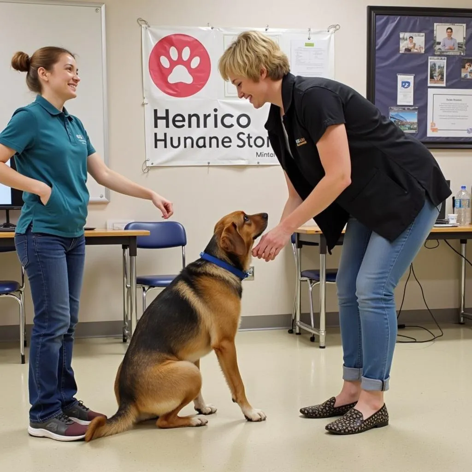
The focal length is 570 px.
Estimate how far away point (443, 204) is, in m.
4.898
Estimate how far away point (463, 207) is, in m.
4.949
